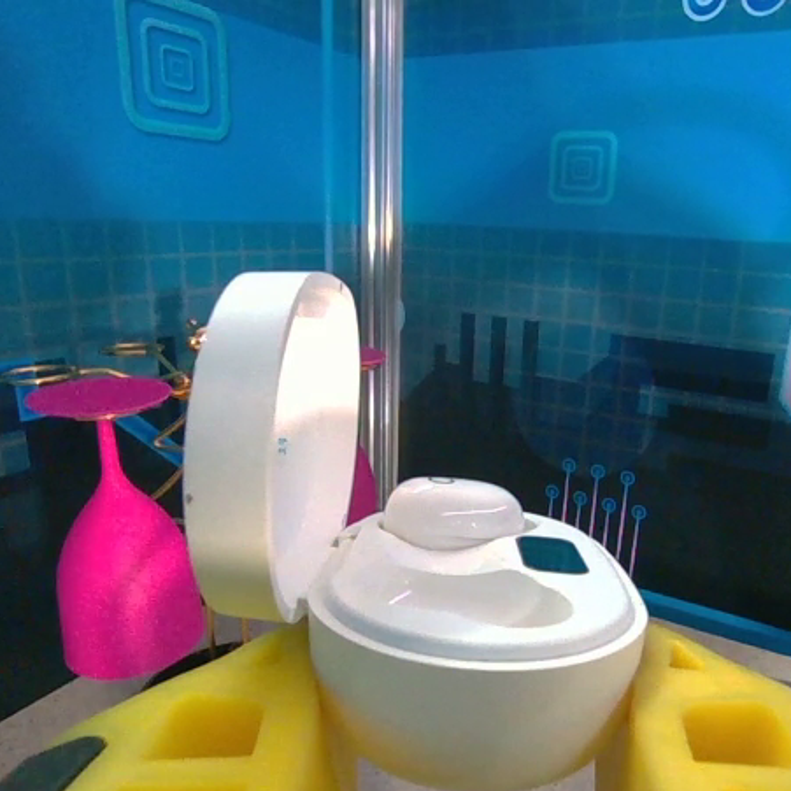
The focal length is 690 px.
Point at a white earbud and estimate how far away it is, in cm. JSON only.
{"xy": [434, 513], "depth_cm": 9.3}
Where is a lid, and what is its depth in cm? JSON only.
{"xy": [258, 393], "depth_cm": 6.1}
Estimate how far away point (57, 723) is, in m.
0.562
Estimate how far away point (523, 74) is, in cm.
75.2
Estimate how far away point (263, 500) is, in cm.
6.2
